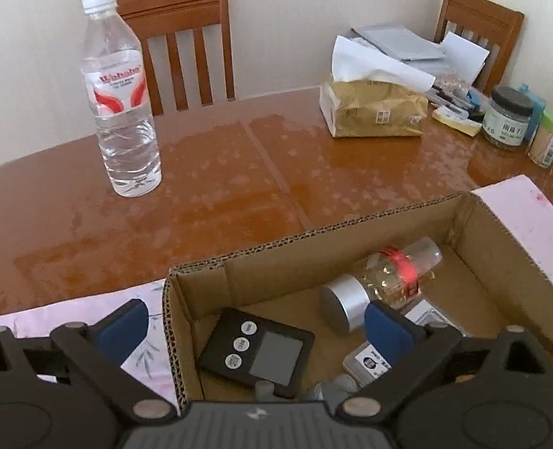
Q: The point at column 331, row 179 and the point at column 361, row 257: which of them is farther from the lens?
A: The point at column 331, row 179
Q: What's the depth of the point at column 52, row 343 in this frame? Round it. Spell it out.
A: Eight centimetres
Q: how about the point at column 67, row 160, is it farther than 30 centimetres from the camera
Reply YES or NO.
A: YES
Q: depth from camera for the point at column 465, row 66
Round it. Spell it out.
A: One hundred five centimetres
